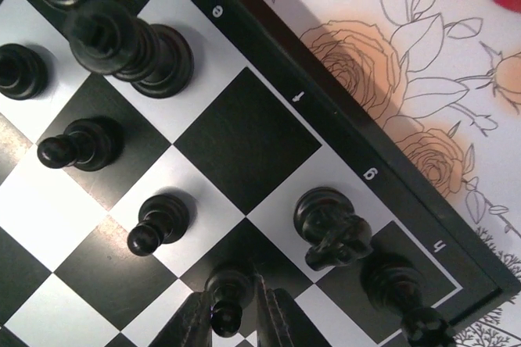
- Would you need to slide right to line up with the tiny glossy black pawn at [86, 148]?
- Nope
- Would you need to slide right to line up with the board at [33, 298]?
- Nope
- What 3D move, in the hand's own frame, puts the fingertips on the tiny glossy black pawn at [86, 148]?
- Left 43 millimeters; up 42 millimeters; forward 16 millimeters
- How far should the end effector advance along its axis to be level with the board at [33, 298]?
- 18 millimeters
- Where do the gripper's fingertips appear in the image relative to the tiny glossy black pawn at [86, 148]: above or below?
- Below
